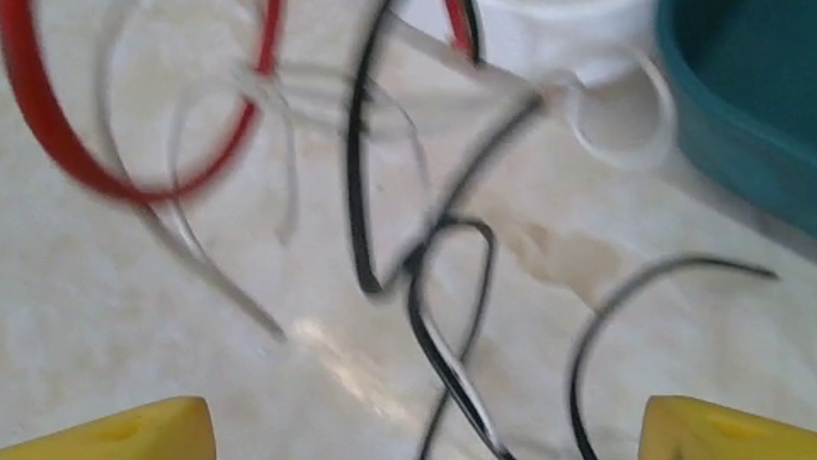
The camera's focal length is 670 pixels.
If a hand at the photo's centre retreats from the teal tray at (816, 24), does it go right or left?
left
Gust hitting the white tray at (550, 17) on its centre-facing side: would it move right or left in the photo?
right
